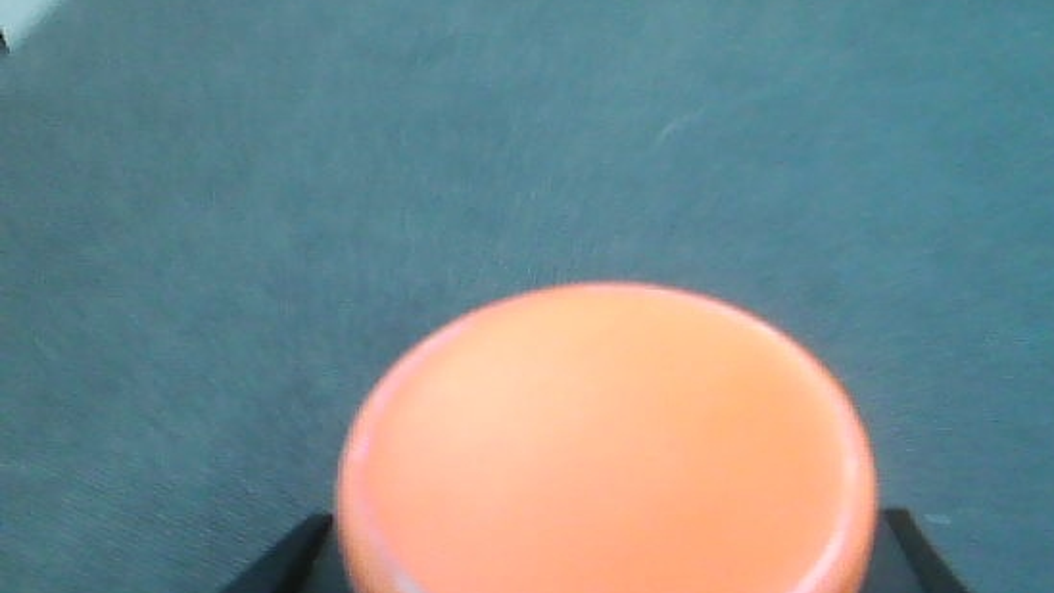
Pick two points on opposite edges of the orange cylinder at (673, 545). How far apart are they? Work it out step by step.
Real size ~ 4.1 cm
Endpoints: (342, 545), (868, 545)
Apparent size = 868 - 342 = 526 px
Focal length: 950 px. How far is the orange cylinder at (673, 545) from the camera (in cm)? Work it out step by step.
Depth = focal length * real size / apparent size = 950 * 4.1 / 526 = 7.4 cm
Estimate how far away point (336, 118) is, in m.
0.429
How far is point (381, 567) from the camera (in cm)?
7.3
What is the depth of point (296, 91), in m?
0.445
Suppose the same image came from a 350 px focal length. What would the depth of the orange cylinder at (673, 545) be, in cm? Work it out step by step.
Depth = focal length * real size / apparent size = 350 * 4.1 / 526 = 2.7 cm
